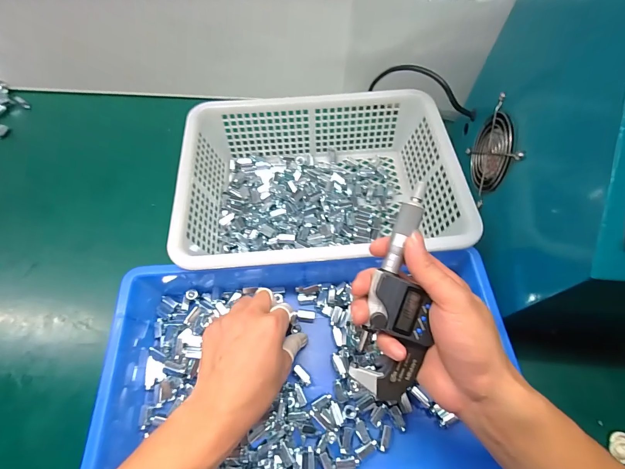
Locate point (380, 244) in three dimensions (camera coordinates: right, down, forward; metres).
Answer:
(0.054, 0.008, 0.247)

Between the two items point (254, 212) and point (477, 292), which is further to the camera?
point (254, 212)

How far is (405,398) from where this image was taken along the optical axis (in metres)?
0.309

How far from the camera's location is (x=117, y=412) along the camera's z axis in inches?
11.19

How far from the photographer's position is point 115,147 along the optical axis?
1.629ft

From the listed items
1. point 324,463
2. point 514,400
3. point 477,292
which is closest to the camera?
point 514,400

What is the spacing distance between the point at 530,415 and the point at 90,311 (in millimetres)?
434

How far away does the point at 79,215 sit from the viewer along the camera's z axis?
0.424 metres

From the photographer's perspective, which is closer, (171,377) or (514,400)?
(514,400)

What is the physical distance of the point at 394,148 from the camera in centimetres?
46.5

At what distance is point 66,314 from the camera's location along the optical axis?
36.1 cm

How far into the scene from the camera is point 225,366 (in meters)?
0.249

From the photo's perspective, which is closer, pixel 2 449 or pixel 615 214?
pixel 615 214

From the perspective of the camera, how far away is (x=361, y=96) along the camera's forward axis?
410 millimetres

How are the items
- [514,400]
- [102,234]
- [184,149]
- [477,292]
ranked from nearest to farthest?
[514,400], [477,292], [184,149], [102,234]

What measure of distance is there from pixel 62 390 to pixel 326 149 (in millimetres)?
426

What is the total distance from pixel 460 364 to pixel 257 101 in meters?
0.370

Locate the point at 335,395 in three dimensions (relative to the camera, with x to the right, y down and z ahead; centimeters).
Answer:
(2.3, 16.2, 31.4)

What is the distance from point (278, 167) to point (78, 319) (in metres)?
0.307

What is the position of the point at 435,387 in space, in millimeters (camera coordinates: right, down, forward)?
(87, 108, 220)

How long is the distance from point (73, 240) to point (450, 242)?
0.470m

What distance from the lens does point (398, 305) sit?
0.752ft

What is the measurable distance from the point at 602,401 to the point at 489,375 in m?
0.232
